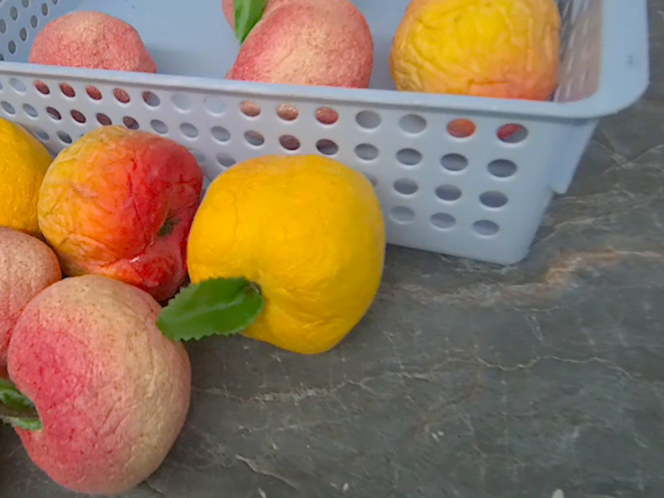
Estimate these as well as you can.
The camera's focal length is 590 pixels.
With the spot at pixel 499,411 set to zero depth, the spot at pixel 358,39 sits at 40 millimeters.
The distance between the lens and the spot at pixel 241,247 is 205 millimeters.
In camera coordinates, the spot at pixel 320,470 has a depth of 219 millimeters.
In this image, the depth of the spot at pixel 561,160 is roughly 223 millimeters.
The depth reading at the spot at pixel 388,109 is 218 millimeters.
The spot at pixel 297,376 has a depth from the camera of 240 millimeters.
